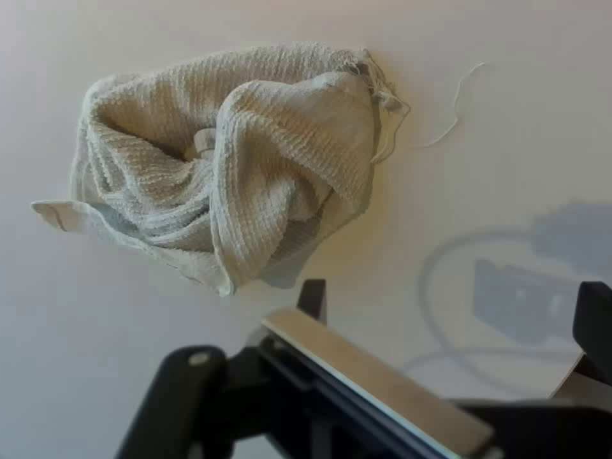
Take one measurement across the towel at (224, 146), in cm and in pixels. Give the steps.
Actual size ≈ 17.8 cm
Opposite edges: (175, 268), (265, 46)
Apparent size = √((265 - 175)² + (268 - 46)²) = 240 px
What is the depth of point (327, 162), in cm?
33.0
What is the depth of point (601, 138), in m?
0.313
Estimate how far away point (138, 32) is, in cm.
35.5
